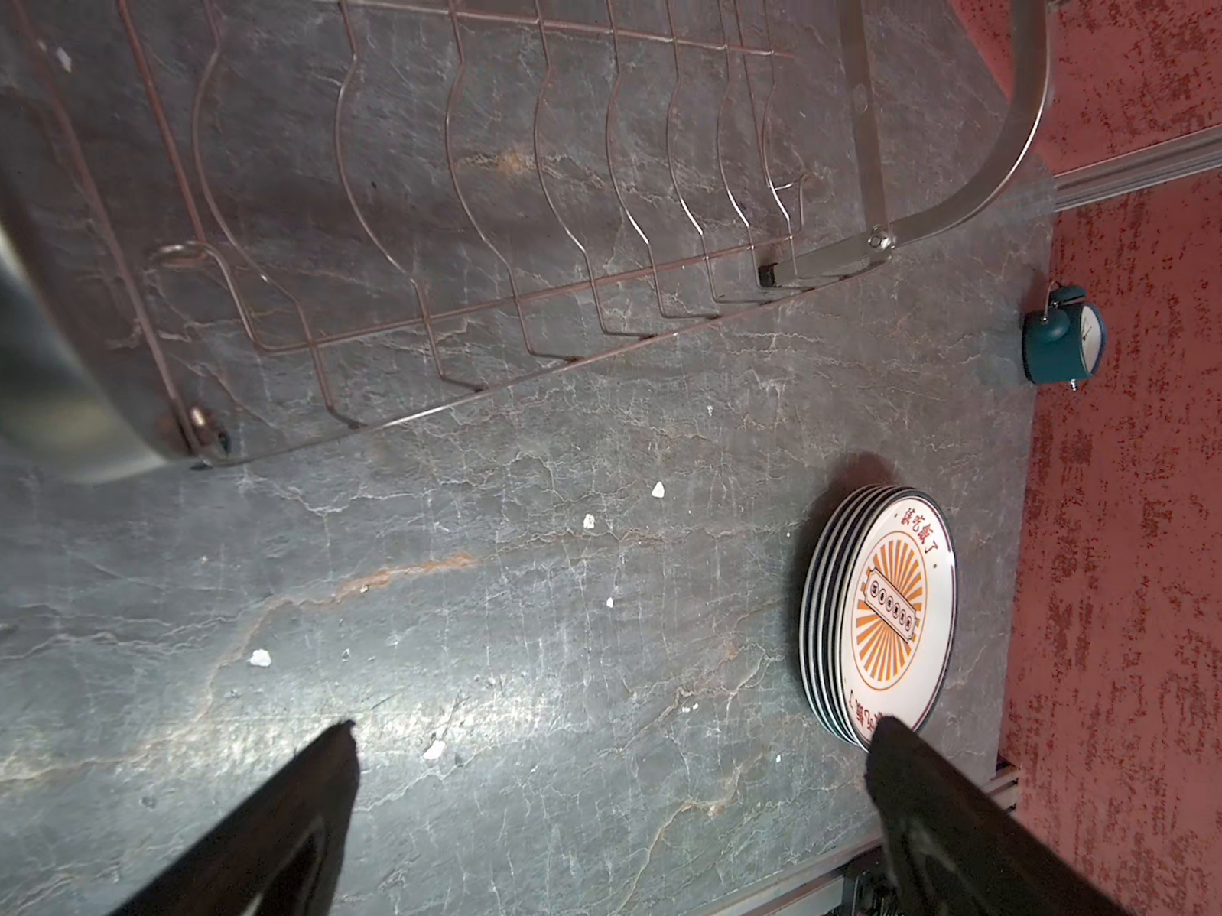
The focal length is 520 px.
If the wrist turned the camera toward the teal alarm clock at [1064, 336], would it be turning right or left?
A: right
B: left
A
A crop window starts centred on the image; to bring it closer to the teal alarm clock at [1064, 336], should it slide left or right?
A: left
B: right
B
